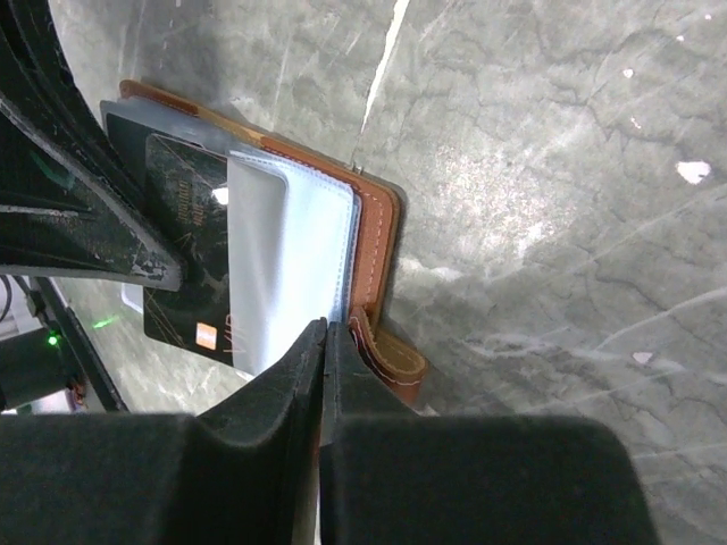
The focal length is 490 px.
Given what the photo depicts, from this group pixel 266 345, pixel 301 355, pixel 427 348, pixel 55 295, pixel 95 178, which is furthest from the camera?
pixel 55 295

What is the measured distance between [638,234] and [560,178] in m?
0.017

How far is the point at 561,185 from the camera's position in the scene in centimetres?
9.7

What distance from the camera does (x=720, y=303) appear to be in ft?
0.275

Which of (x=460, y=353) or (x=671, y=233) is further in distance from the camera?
(x=460, y=353)

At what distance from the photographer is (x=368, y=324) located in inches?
5.47

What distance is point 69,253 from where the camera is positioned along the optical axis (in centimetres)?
17.4

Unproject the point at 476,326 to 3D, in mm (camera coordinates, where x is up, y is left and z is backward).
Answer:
(-13, -27, -121)

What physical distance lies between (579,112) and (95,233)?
0.515 ft

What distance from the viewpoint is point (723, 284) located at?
3.26 inches

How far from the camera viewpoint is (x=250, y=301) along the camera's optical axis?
0.176 meters

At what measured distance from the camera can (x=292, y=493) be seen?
0.062m

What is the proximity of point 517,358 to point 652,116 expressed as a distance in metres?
0.057

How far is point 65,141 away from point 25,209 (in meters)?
0.027

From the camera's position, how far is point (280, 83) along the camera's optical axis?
0.485 feet

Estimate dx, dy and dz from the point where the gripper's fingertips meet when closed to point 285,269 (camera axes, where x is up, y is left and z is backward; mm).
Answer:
(19, 15, -14)

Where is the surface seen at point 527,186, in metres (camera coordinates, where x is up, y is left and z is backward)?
(0.018, -0.034, -0.102)

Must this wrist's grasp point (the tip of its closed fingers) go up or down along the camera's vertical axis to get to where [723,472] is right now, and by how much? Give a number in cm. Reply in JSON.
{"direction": "down", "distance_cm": 1.8}

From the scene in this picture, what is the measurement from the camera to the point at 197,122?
6.94 inches

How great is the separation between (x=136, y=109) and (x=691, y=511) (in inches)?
7.97

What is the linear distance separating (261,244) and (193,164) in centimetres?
3.6

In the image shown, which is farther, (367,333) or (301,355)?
(367,333)

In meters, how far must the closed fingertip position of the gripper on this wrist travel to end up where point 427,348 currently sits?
0.032

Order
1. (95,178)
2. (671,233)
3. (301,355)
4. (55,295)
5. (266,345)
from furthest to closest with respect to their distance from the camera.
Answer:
(55,295)
(266,345)
(95,178)
(301,355)
(671,233)

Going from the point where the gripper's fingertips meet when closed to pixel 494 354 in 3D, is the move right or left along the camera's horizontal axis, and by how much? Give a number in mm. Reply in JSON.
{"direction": "right", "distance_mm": 42}

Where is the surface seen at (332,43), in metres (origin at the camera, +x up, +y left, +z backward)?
(0.060, 0.008, -0.129)
